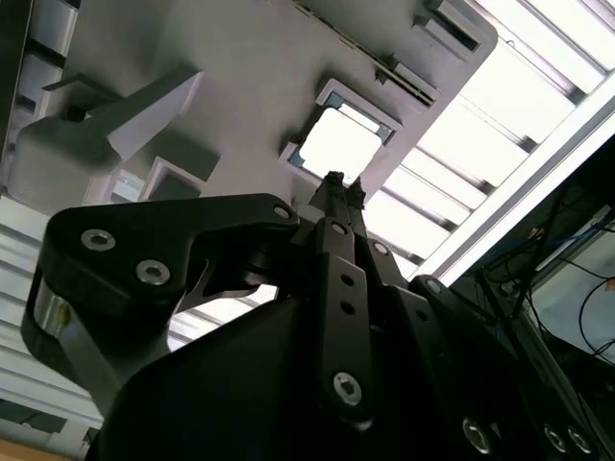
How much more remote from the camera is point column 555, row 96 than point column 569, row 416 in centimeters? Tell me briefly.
That's about 16.2 cm.

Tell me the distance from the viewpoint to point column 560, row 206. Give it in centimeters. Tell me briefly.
The depth is 116.7 cm.

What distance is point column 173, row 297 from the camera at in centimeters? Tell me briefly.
Roughly 7.2 cm from the viewpoint.

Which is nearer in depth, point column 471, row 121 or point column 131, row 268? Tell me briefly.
Closer: point column 131, row 268

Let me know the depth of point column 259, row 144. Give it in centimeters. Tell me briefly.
Looks like 26.2 cm.

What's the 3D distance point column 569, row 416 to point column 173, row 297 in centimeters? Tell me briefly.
It's about 9.0 cm.

